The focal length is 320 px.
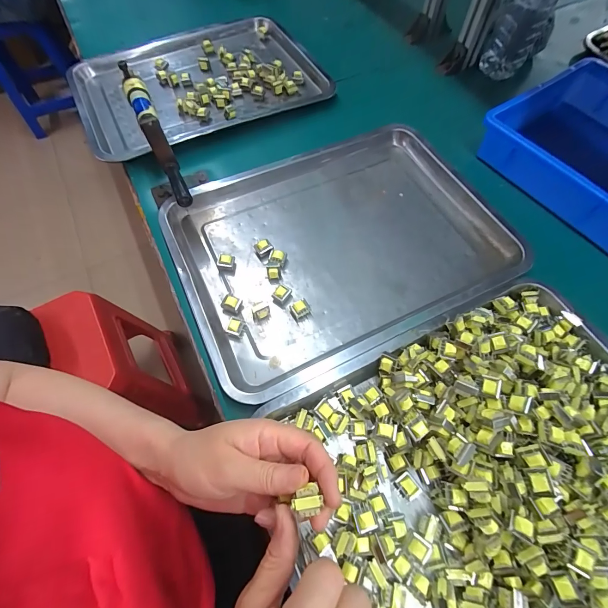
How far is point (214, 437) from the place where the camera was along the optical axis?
239mm

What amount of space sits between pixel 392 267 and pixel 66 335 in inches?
26.32

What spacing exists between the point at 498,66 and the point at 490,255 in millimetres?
400

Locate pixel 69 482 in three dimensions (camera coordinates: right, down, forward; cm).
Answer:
(-14.5, 11.0, 20.0)

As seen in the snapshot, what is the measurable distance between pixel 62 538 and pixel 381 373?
0.875ft

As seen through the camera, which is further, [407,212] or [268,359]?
[407,212]

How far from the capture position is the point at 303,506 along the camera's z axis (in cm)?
20.3

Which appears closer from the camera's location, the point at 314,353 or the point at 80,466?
the point at 80,466

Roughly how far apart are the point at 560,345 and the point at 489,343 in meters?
0.08

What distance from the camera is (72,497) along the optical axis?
195 mm

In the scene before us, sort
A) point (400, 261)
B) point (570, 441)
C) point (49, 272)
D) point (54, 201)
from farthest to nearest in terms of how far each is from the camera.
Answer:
1. point (54, 201)
2. point (49, 272)
3. point (400, 261)
4. point (570, 441)

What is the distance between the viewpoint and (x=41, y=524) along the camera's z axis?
6.88 inches

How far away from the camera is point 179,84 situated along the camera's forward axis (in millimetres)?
558

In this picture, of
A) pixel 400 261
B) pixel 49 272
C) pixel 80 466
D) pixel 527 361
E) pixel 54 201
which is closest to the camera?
pixel 80 466

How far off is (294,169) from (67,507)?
0.43 metres

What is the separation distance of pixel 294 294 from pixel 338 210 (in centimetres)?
14.4

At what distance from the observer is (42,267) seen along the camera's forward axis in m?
1.23

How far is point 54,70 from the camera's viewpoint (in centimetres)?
149.7

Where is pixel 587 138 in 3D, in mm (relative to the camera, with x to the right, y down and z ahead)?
(464, -271, 529)

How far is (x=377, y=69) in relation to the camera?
2.001 feet

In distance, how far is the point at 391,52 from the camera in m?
0.62

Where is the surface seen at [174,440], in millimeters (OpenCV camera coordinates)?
(-100, 105, 250)
